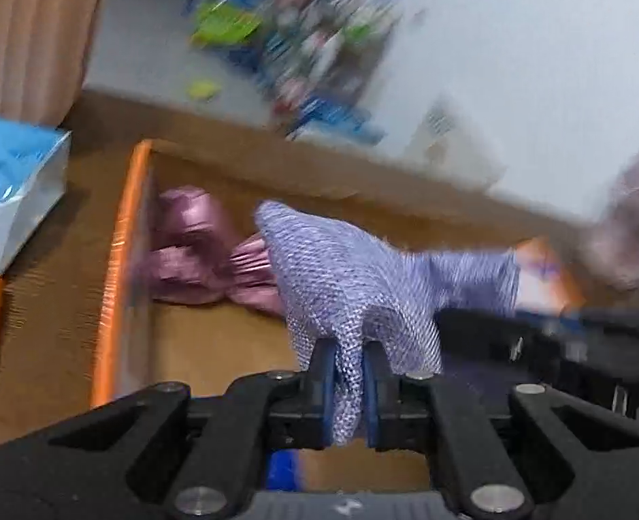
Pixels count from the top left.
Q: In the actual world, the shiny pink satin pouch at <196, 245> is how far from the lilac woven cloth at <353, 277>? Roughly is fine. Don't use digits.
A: Fifteen centimetres.
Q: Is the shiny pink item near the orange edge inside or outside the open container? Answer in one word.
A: Inside
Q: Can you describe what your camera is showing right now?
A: My black gripper is holding a lilac woven cloth item over an open box with orange edges on a brown surface, with a shiny pink item in the box and a blurry pile of colourful items beyond it.
